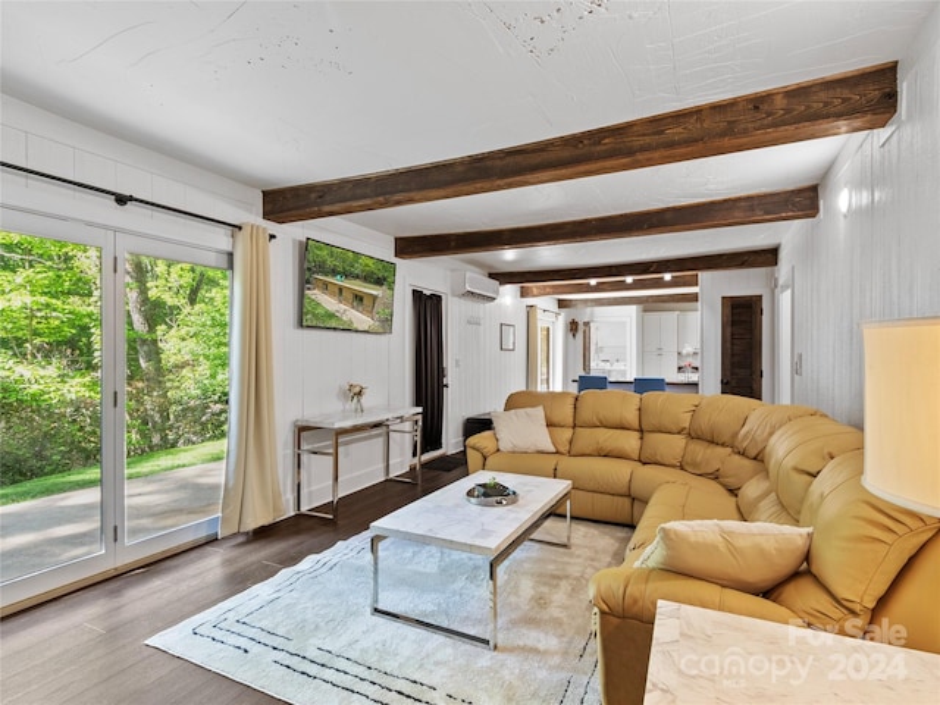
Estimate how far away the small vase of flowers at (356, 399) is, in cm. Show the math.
Edge pixels: (356, 382), (356, 412)
Actual size ≈ 27.1 cm
Apparent size = 412 - 382 = 30 px
Focal length ≈ 490 px
Distance = focal length · actual size / apparent size = 490 · 27.1 / 30 = 442.6 cm
